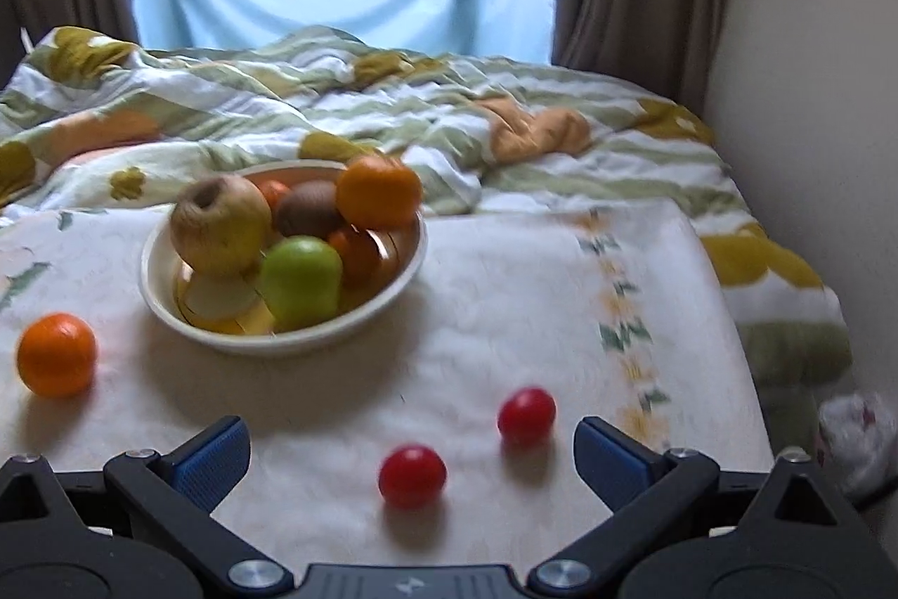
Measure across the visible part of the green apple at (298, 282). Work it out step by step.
True size ≈ 4.9 cm
Opposite edges: (259, 277), (340, 288)
Size in pixels = sqrt((340 - 259)^2 + (288 - 277)^2) = 82 px
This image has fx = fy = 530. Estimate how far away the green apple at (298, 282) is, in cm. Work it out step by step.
Distance from the camera = focal length * true size / size in pixels = 530 * 4.9 / 82 = 31.7 cm
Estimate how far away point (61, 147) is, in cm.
82.7
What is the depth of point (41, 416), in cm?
26.6
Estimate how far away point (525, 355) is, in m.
0.310
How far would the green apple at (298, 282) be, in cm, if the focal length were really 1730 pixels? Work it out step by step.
Distance from the camera = focal length * true size / size in pixels = 1730 * 4.9 / 82 = 103.4 cm
